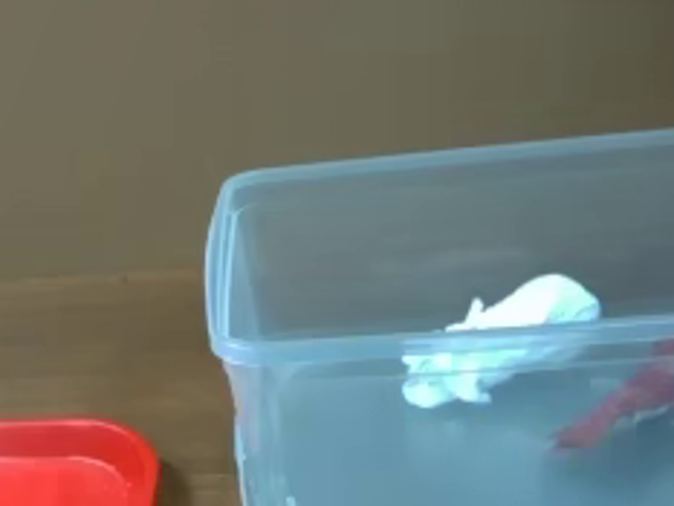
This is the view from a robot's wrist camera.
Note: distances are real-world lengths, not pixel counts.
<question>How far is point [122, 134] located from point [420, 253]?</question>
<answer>about 21.7 cm</answer>
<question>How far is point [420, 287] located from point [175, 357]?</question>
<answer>about 13.9 cm</answer>
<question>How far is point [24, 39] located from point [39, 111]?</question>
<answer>about 4.6 cm</answer>
